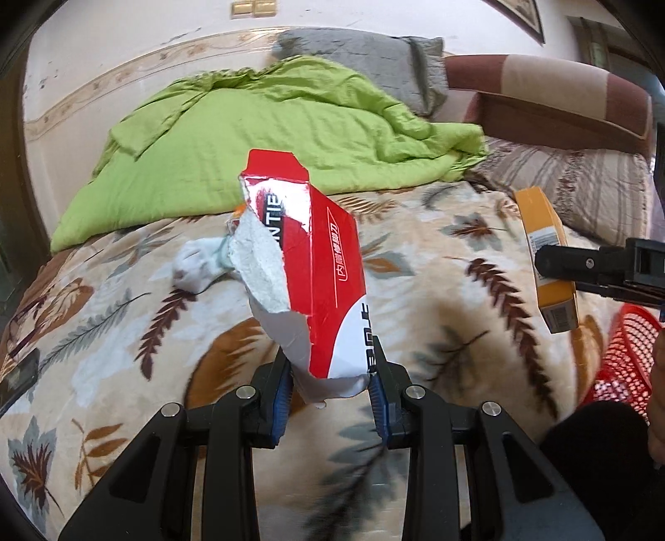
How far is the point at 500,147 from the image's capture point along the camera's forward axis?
639mm

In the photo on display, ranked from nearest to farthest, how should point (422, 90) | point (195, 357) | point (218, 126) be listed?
point (195, 357), point (218, 126), point (422, 90)

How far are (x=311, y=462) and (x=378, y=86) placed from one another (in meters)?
1.022

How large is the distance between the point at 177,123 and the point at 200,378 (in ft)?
2.077

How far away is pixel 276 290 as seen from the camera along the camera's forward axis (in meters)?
0.068

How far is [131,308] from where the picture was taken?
0.242m

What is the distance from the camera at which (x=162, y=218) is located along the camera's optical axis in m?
0.460

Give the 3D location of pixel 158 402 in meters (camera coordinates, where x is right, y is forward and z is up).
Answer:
(-0.140, 0.154, -0.102)

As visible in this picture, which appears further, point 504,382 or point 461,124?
point 461,124

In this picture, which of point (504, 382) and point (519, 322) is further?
point (519, 322)

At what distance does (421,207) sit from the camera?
49.1cm

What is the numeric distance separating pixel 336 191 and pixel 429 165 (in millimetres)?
291

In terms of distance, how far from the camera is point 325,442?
14.2 centimetres

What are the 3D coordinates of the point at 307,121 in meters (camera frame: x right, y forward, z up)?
(-0.064, 0.602, 0.422)

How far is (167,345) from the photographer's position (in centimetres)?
20.9

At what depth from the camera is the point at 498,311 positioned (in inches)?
9.01

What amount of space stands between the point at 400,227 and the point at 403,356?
0.233 meters
